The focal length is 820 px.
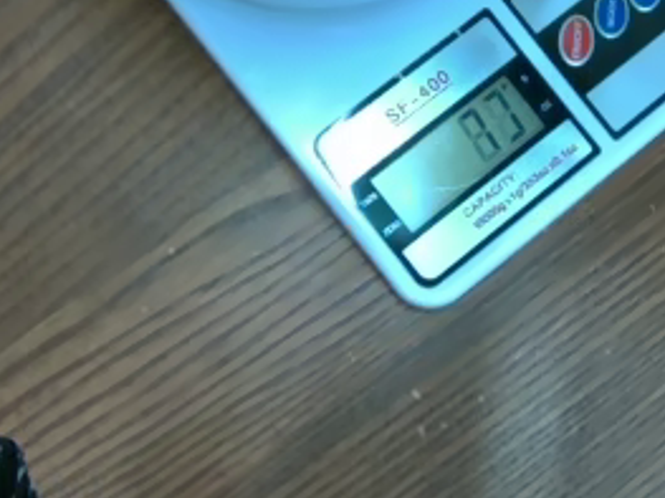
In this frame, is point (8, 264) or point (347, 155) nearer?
point (347, 155)

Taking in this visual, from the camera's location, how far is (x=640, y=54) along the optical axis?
9.44 inches

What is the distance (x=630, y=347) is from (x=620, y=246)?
31mm

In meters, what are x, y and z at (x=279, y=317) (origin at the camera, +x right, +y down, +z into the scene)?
(-0.015, 0.021, 0.258)

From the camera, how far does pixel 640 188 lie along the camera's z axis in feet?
0.83

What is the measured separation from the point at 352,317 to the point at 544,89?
91mm

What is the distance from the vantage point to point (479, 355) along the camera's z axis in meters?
0.25

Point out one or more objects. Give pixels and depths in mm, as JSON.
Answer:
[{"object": "scale", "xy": [284, 41], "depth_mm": 246}, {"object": "bench", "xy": [3, 297], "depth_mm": 268}, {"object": "display", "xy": [474, 152], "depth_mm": 240}]

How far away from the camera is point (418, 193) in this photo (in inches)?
9.48

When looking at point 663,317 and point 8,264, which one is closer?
point 663,317

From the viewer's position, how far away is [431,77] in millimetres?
241

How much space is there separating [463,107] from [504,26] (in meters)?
0.03

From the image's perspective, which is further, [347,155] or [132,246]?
[132,246]

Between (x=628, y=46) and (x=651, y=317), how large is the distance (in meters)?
0.08

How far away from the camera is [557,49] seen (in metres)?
0.24

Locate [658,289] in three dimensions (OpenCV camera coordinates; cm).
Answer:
(10.2, 1.3, 24.7)

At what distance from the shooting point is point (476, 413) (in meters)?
0.25

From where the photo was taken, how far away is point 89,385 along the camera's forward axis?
0.859 ft
